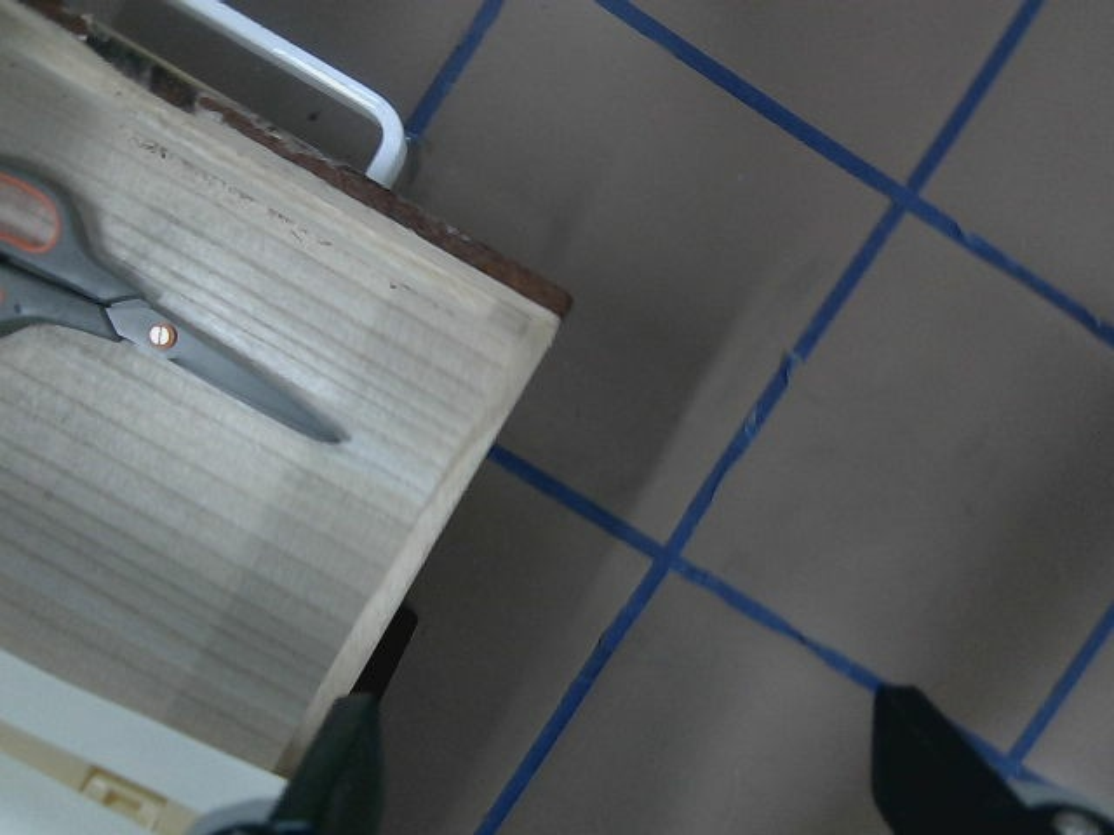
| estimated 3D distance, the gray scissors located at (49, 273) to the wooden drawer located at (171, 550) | 12.0 centimetres |
